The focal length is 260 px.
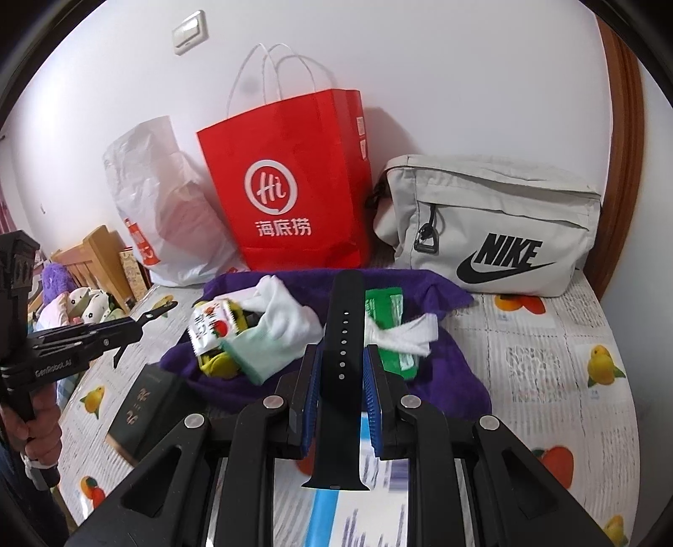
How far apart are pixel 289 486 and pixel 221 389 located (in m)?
0.141

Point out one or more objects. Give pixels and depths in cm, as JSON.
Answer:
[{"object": "dark green book", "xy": [143, 408], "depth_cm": 19.2}, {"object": "towel", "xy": [446, 357], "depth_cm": 23.5}, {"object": "grey Nike pouch", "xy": [496, 227], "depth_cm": 27.0}]

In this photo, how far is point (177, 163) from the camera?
0.334 m

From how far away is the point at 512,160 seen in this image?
29.1cm

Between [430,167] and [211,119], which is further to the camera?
[211,119]

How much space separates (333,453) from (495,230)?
294mm

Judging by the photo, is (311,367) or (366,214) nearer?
(311,367)

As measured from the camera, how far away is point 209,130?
0.297 m

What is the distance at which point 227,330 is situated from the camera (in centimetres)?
28.6

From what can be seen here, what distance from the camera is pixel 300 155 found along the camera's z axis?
0.296 m

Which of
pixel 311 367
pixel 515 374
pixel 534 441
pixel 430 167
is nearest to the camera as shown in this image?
pixel 311 367

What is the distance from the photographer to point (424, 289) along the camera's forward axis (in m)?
0.314

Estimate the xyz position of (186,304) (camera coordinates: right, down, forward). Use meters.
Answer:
(-0.291, 0.033, 0.419)

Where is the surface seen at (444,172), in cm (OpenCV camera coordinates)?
(12.4, -13.8, 27.7)

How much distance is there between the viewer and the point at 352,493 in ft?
0.437

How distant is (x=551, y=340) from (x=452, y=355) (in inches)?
6.31

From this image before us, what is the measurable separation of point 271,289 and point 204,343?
0.107 m

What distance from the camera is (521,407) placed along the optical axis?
0.656ft
